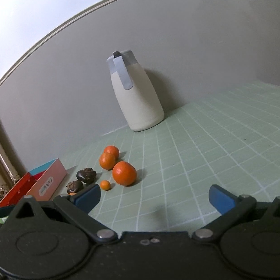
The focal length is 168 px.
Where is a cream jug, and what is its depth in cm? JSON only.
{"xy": [137, 94], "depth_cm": 50.9}
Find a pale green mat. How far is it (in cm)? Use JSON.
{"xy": [238, 140], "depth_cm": 27.8}
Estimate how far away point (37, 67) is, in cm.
58.0
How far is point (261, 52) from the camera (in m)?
0.559
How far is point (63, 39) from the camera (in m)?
0.541
